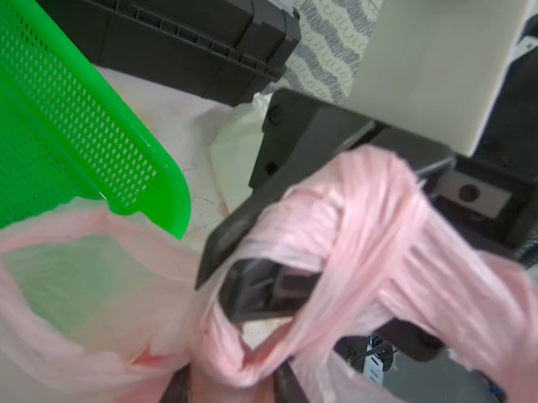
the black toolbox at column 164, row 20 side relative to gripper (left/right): left
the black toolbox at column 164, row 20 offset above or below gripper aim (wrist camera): up 124 millimetres
